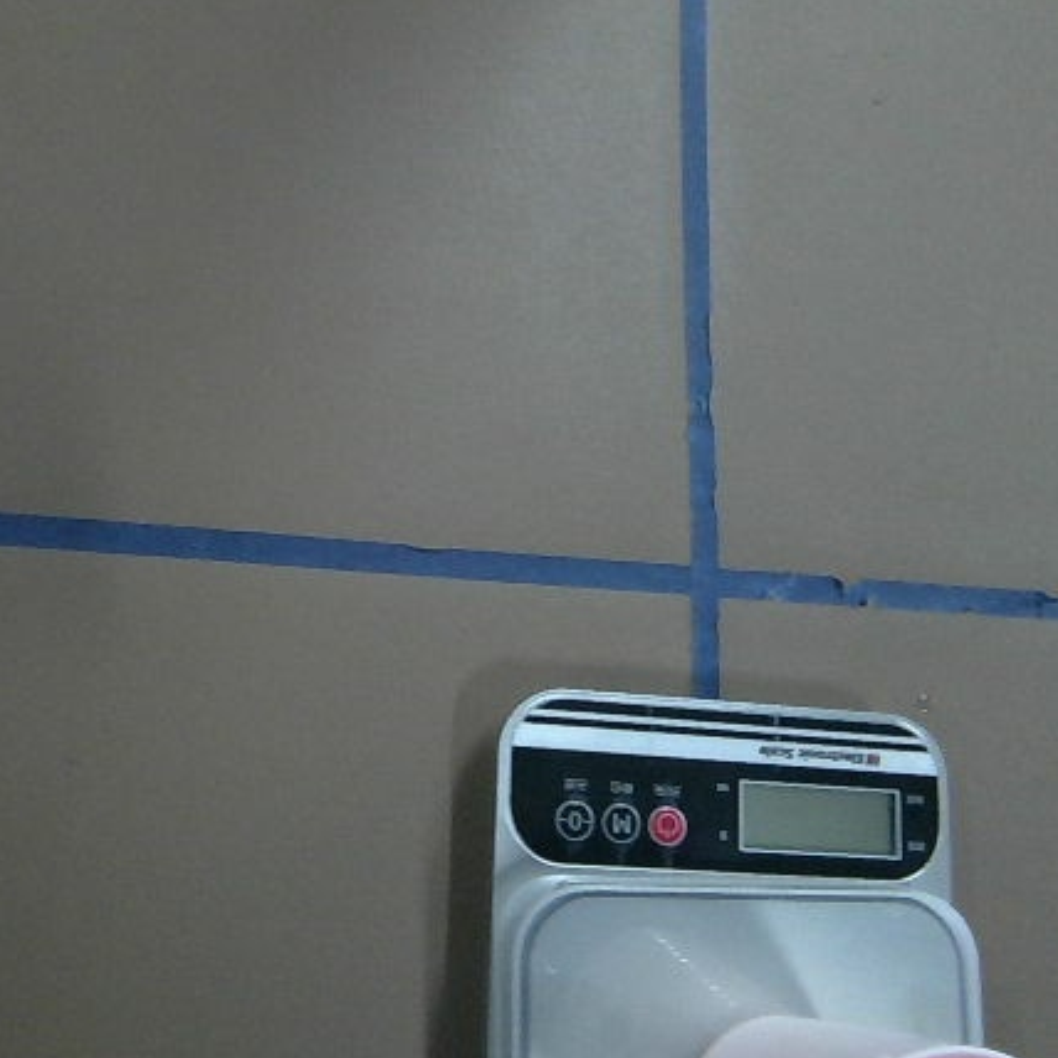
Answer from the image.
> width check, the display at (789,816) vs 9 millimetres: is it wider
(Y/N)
Y
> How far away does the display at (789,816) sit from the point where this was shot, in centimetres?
35.9 centimetres or so.
